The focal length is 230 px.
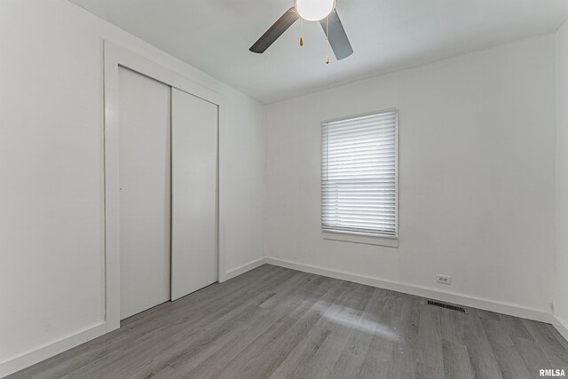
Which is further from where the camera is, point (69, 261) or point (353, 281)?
point (353, 281)

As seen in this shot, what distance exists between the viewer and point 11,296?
5.06ft

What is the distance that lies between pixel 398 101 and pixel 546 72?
125cm

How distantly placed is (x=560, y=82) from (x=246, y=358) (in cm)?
356

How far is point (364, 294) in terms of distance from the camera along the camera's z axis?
2740 millimetres

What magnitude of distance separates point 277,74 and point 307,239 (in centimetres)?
235

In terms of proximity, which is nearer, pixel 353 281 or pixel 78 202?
pixel 78 202

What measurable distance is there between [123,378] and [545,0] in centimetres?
407

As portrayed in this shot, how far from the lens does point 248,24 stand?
2.03 metres

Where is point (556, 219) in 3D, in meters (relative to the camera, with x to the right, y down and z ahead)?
(2.49, 0.28, 2.11)

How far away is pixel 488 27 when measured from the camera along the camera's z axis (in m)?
2.06

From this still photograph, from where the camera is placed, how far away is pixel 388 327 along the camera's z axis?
81.0 inches

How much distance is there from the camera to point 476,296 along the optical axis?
2.41 meters

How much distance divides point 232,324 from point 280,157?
8.09ft

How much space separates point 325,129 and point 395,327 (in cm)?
252

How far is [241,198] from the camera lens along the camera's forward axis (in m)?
3.52

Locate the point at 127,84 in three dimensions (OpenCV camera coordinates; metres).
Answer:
(-1.49, -1.00, 2.19)

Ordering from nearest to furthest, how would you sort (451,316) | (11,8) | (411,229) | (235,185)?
(11,8) < (451,316) < (411,229) < (235,185)

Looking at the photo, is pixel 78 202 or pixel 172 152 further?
pixel 172 152

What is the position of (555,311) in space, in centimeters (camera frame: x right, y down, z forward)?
(244, 110, 207)

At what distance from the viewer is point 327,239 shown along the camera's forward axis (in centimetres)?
335

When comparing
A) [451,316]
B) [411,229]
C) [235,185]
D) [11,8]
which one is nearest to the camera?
[11,8]

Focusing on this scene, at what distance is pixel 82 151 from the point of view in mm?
1866
